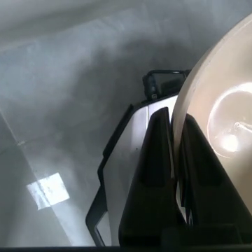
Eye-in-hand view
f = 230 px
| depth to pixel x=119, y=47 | 24 inches |
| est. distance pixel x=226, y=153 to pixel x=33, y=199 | 25 inches |
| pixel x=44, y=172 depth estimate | 28 inches |
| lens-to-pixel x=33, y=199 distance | 26 inches |
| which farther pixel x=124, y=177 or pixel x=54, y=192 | Pixel x=54, y=192 |
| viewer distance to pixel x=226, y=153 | 6 inches |
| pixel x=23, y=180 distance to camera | 26 inches |
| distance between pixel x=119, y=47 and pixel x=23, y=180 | 17 inches |
